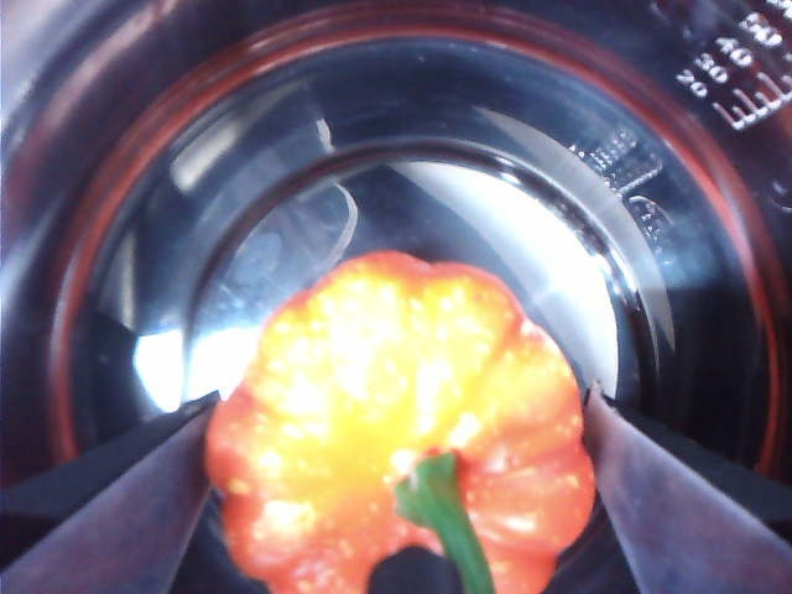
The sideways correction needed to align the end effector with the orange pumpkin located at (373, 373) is 6 millimeters left.
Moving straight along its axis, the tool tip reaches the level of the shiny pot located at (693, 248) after 30 millimeters.
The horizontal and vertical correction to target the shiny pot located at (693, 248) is 78 millimeters right and 30 millimeters up.
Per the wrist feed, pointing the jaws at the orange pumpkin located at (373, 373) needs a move up.
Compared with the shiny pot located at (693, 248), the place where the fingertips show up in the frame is lower.
